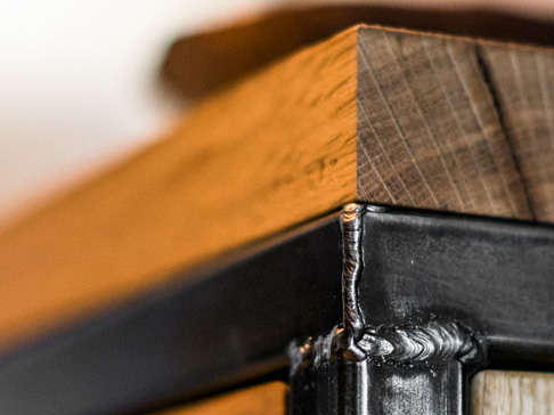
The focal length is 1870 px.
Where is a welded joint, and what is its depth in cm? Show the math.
Position in the image: (390, 346)
Edges: (288, 350), (477, 342)
Size in the image = √((477 - 288)² + (350 - 342)²) = 189 px
Real size ≈ 3.6 cm
Distance from the camera = focal length × real size / size in the image = 1870 × 3.6 / 189 = 35.6 cm
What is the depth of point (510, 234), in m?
0.366
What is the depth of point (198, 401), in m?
0.421
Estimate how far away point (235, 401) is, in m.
0.402
